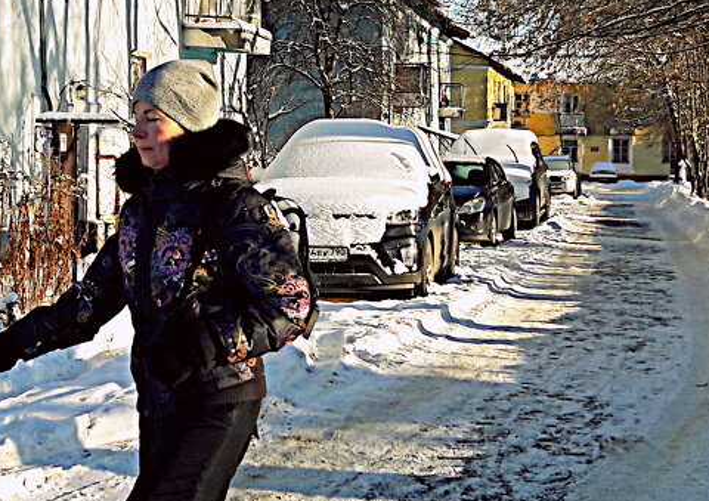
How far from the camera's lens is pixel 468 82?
74.1m

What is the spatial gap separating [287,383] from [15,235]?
3.39 meters

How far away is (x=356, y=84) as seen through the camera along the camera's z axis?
37084 millimetres

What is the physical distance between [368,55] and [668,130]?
2440 cm

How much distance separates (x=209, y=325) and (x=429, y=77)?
153 feet

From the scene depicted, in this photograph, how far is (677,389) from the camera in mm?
9668

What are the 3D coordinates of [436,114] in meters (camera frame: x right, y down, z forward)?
(3.14, -5.24, 53.27)

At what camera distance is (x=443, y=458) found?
7431mm

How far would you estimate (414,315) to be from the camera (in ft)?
41.9

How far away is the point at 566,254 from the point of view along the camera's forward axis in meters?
22.8

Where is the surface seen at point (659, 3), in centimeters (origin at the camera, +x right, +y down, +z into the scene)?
(315, -256, 1442)

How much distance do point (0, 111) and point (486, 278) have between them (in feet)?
21.1

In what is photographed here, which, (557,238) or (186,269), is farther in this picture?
(557,238)

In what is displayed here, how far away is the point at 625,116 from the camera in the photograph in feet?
210

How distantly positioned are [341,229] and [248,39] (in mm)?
13395

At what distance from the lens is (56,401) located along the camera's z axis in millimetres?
8142

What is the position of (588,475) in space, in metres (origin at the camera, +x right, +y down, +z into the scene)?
(1.18, 1.13, 7.05)

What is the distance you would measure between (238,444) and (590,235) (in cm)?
2542

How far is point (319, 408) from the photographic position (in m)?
8.84
